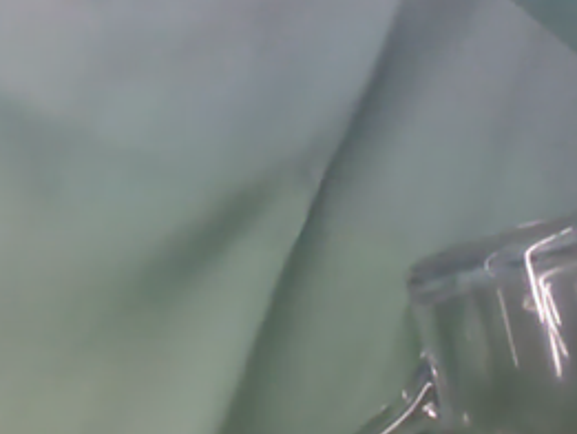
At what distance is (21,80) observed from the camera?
26.6cm

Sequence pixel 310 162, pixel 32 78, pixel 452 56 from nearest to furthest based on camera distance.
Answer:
pixel 32 78
pixel 310 162
pixel 452 56

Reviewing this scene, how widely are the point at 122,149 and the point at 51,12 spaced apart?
1.61 inches

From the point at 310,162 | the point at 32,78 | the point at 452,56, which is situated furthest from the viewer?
the point at 452,56

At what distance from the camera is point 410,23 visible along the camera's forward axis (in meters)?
0.309

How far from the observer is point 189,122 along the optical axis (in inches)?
11.02

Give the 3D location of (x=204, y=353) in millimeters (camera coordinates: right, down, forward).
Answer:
(-22, 37, 273)

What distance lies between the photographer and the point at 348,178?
0.967ft

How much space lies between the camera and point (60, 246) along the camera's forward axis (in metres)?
0.264

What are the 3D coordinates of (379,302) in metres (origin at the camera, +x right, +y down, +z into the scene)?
(0.027, 0.025, 0.293)

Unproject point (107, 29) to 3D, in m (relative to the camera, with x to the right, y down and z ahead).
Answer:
(-0.049, -0.051, 0.276)

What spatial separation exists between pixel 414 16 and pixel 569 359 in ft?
0.386

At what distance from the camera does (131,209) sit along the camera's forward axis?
0.889 feet

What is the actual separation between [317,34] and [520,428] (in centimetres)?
13.3

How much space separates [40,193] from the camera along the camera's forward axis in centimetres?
26.4

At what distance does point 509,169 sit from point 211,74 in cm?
10.1

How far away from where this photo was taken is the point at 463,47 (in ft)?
1.033

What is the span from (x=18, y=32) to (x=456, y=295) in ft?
0.476

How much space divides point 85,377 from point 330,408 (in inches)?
2.69

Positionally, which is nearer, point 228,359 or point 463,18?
point 228,359

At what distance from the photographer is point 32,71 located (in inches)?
10.53

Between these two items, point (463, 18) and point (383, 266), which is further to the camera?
point (463, 18)

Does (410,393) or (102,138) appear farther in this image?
(410,393)
